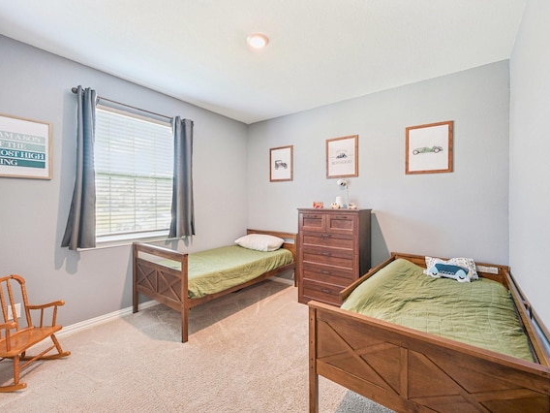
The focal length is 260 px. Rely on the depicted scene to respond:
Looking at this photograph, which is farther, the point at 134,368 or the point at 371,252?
the point at 371,252

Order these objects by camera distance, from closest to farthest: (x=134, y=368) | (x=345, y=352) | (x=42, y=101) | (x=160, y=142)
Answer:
(x=345, y=352) < (x=134, y=368) < (x=42, y=101) < (x=160, y=142)

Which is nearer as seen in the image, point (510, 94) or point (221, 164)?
point (510, 94)

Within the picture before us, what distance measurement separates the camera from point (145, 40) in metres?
2.15

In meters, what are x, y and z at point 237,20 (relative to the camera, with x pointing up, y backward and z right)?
(1.38, -1.92, -0.28)

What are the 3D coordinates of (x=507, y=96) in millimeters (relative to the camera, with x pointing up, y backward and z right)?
(1042, -2459, 2209)

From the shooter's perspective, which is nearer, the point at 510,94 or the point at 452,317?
the point at 452,317

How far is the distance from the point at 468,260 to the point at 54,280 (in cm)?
398

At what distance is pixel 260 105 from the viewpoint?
3.62m

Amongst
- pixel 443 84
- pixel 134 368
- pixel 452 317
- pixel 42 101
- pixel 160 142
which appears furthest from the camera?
pixel 160 142

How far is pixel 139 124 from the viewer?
308cm

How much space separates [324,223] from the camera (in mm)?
3073

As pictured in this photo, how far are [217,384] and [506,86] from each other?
3.59 metres

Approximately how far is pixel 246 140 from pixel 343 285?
2882 millimetres

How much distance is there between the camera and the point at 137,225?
3.10 m

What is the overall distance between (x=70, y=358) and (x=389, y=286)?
2681mm

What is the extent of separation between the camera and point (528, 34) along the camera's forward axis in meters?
1.75

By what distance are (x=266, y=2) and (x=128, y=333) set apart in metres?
3.02

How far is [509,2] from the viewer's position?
1.75 m

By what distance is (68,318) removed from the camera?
8.11 feet

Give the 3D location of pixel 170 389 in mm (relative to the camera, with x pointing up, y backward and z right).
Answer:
(-1250, -1767, -712)

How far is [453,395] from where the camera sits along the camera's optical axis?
1.08 metres

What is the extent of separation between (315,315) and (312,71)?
2.35m
